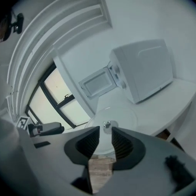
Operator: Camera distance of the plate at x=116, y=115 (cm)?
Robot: Approximately 26 centimeters.
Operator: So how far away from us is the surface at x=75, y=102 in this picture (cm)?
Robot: Depth: 129 centimeters.
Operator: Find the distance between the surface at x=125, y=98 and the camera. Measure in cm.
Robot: The surface at x=125, y=98 sits about 35 centimeters away.
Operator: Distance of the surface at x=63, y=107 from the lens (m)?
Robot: Somewhere near 1.38 meters.
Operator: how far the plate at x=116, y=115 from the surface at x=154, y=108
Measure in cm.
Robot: Estimated: 17 centimeters.
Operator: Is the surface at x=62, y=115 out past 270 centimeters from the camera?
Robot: no
